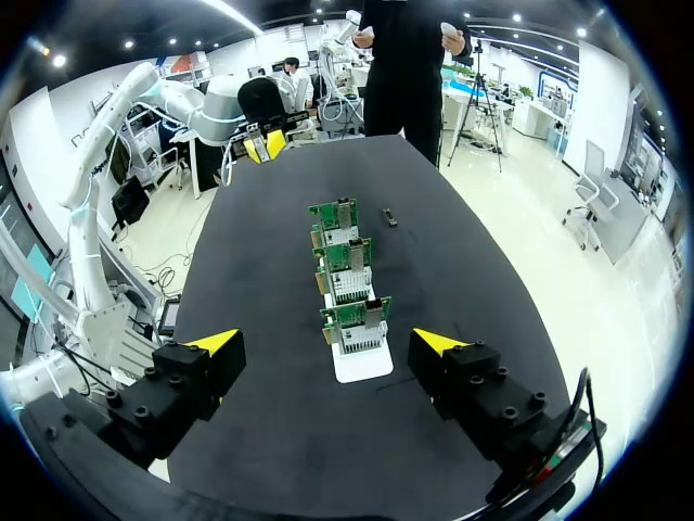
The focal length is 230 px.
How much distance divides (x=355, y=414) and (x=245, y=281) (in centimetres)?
30.2

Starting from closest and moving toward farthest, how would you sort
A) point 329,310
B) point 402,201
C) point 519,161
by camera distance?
point 329,310 → point 402,201 → point 519,161

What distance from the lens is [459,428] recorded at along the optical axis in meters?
0.205

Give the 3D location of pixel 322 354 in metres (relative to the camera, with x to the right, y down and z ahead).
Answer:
(-0.017, 0.146, 0.311)

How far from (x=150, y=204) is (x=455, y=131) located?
13.068 ft

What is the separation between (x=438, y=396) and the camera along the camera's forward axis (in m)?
0.072

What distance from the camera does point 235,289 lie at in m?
0.405

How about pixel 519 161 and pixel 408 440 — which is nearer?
pixel 408 440

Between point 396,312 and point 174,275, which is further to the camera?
point 174,275

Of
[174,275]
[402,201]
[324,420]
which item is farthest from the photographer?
[174,275]

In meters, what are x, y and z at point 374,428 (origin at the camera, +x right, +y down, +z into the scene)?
(0.052, 0.227, 0.231)

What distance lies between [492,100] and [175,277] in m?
3.579

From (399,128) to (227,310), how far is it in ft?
3.557

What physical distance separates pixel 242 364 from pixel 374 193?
19.89 inches

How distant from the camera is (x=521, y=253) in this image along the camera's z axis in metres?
1.258

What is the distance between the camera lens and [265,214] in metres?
0.540

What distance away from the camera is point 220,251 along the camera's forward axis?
1.568 ft

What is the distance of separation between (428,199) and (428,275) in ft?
0.724

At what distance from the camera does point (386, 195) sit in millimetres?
528

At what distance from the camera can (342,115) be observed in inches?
87.63

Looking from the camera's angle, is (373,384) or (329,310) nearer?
(329,310)

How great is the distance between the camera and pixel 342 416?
0.248m

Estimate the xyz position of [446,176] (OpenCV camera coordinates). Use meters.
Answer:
(1.065, -0.733, 1.913)
